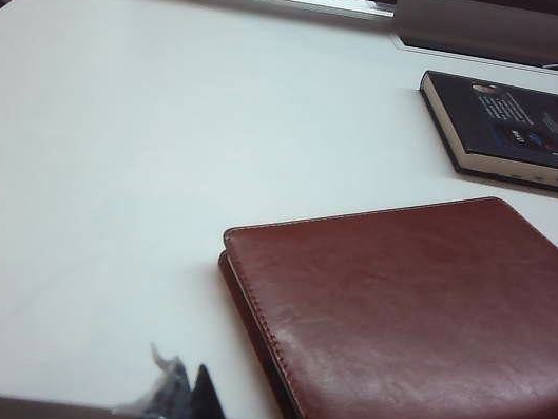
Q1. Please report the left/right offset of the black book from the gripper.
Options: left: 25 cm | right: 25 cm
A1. right: 25 cm

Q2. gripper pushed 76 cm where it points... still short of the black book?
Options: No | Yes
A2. No

